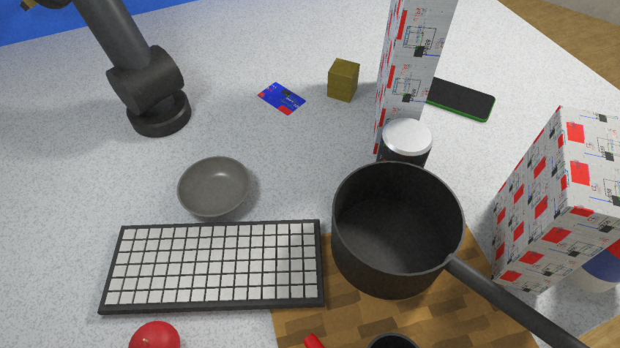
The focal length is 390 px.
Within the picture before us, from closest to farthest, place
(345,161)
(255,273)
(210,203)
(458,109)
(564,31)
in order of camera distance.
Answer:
(255,273), (210,203), (345,161), (458,109), (564,31)

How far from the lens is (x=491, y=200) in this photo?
0.63 meters

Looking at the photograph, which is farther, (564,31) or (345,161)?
(564,31)

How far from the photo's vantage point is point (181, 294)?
1.704 feet

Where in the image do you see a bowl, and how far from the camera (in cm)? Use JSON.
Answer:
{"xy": [214, 186], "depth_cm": 64.0}

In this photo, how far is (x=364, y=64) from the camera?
2.719ft

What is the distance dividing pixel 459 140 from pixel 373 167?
23.7 centimetres

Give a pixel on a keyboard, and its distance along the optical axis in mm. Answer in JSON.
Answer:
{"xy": [215, 267], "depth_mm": 542}

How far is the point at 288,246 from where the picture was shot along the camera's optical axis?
0.56 meters

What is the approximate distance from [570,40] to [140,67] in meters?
2.45

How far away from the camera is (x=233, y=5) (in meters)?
0.96

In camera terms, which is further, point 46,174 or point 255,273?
point 46,174

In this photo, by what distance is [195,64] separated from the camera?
2.724ft

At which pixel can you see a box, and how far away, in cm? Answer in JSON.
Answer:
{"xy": [561, 201], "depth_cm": 39.9}

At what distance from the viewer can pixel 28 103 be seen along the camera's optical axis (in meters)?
0.76

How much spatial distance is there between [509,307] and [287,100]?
1.695 feet

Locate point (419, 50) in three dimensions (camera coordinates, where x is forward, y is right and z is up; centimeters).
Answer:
(50.4, 14.1, 16.1)

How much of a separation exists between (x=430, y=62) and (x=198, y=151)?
411 millimetres

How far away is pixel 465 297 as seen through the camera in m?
0.54

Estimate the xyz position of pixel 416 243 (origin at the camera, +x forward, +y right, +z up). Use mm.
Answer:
(578, 158, -103)

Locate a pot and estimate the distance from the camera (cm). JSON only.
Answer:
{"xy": [417, 238], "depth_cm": 58.3}
